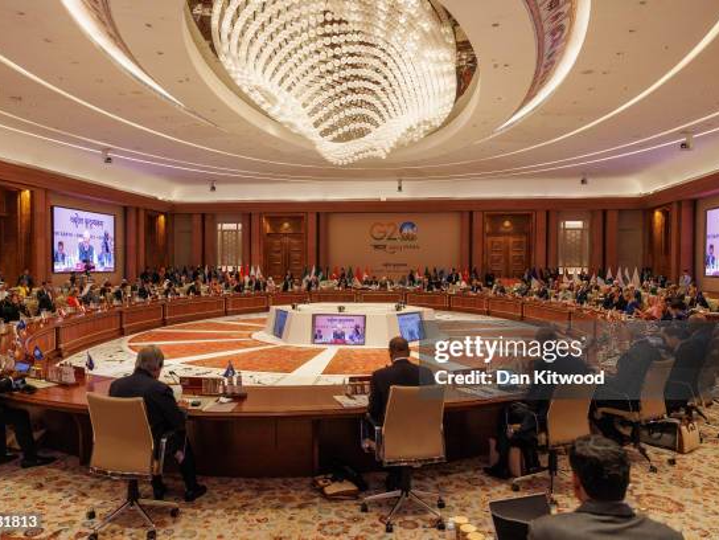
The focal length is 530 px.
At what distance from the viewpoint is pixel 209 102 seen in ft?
30.8

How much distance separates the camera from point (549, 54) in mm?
7602

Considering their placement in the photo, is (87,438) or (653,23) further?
(653,23)

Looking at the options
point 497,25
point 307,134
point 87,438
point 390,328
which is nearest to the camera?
point 87,438

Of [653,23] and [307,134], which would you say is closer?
[653,23]

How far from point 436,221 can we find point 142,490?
59.0ft

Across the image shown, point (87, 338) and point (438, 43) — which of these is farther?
point (87, 338)

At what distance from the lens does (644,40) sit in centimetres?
659

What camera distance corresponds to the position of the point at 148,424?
3.25 m

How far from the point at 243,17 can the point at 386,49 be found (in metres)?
1.70

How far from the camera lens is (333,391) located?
4468 mm

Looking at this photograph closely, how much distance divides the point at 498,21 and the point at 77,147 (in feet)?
37.6

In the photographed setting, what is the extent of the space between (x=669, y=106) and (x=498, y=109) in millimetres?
2922

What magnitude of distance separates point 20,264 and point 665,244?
20.0 m

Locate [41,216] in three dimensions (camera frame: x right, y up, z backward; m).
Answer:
(-8.38, 1.41, -13.75)

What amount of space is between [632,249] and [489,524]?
19040mm

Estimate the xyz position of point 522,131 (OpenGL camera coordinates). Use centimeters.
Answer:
(356, 302, -1166)

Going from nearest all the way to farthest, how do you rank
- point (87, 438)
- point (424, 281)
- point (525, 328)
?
point (87, 438) < point (525, 328) < point (424, 281)

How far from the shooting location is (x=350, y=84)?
22.3 ft

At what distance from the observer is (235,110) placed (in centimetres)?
995

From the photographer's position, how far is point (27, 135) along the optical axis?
12.5m

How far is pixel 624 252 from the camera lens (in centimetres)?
2002

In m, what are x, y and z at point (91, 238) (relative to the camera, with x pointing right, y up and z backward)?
(-8.51, 0.99, -16.63)
